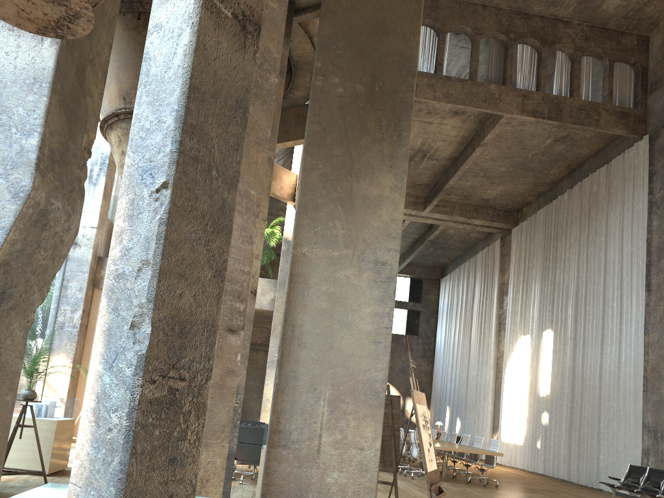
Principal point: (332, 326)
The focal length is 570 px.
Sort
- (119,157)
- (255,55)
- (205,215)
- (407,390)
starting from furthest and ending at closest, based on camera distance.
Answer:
1. (407,390)
2. (119,157)
3. (255,55)
4. (205,215)

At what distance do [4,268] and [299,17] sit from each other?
196 inches

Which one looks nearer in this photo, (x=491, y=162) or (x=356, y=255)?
(x=356, y=255)

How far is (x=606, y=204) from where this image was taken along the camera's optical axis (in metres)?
15.2

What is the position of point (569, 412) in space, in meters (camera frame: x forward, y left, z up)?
(15.69, -6.53, -2.37)

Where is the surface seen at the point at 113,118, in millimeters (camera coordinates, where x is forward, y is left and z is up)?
(7814, 2992, 2839)

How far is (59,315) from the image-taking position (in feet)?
39.1

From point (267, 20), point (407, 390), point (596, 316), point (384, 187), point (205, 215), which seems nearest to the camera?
point (205, 215)

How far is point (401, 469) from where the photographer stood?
14.1m

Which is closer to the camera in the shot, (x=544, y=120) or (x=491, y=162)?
(x=544, y=120)

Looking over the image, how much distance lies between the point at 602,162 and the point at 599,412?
277 inches

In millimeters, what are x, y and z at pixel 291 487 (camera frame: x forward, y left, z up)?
(5362, 381, -1517)

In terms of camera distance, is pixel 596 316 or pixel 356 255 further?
pixel 596 316

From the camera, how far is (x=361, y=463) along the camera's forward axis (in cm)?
547

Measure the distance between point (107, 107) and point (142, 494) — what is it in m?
7.39

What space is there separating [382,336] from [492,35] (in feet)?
38.7

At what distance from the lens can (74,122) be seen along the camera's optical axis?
6013 mm

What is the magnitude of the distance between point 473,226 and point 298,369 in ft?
58.8

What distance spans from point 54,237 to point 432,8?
38.7 ft

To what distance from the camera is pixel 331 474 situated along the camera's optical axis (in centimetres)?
542

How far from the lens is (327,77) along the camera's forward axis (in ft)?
19.6

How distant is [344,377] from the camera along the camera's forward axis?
18.2 ft

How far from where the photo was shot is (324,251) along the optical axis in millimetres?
5709
